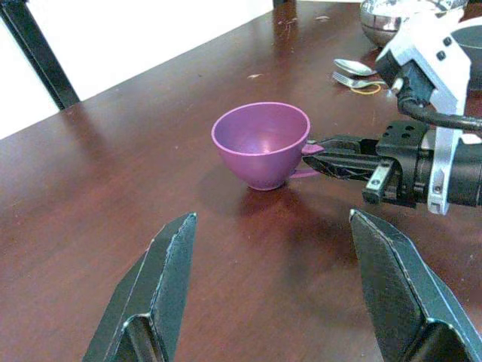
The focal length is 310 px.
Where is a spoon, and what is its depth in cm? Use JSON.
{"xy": [357, 68], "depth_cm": 51.5}
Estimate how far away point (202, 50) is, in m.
0.751
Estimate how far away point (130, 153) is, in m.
0.458
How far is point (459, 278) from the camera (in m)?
0.243
